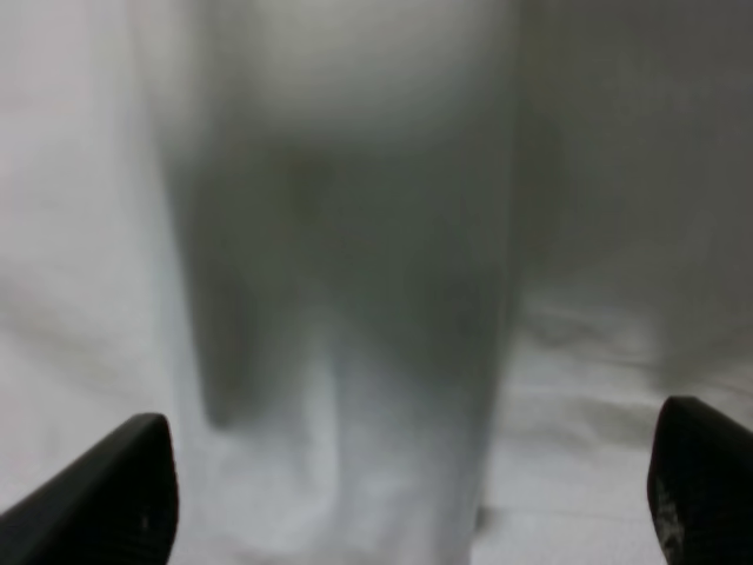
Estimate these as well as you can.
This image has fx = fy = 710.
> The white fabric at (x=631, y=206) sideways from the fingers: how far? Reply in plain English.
Roughly 3.1cm to the right.
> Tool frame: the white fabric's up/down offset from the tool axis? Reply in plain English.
4.7cm up relative to the gripper axis.
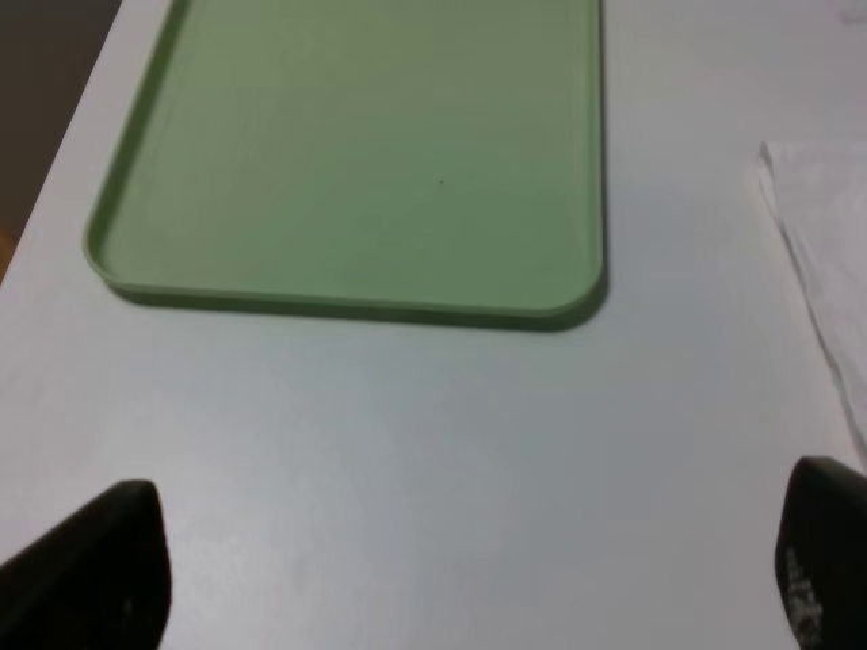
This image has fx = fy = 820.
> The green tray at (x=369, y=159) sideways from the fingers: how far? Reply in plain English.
Roughly 3.7cm to the left.
